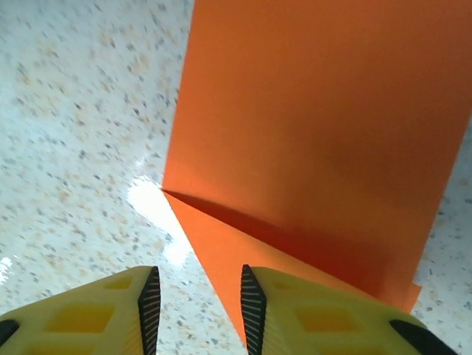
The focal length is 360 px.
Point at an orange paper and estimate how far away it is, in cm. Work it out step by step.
Pixel: (334, 64)
Endpoints: (174, 128), (465, 128)
Apparent size = 465 - 174 = 291 px
Real size ≈ 9.7 cm
Depth = focal length × real size / apparent size = 360 × 9.7 / 291 = 12.0 cm
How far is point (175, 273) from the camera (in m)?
0.151
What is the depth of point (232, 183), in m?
0.134
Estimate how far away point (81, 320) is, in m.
0.071
